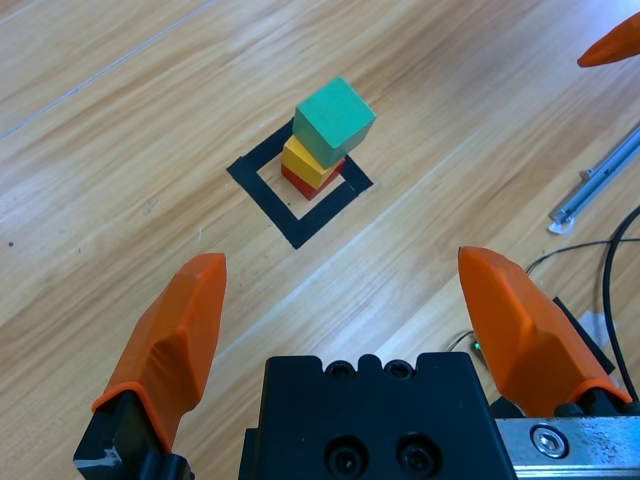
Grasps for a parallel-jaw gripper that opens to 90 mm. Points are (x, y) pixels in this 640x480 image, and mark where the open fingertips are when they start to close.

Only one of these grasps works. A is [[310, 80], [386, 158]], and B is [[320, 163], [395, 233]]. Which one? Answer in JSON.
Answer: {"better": "A", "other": "finger_hits_object"}

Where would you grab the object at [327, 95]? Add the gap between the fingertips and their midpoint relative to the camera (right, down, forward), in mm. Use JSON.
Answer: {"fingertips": [[310, 90], [339, 179]], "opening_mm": 75, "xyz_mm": [4, -82, 298]}

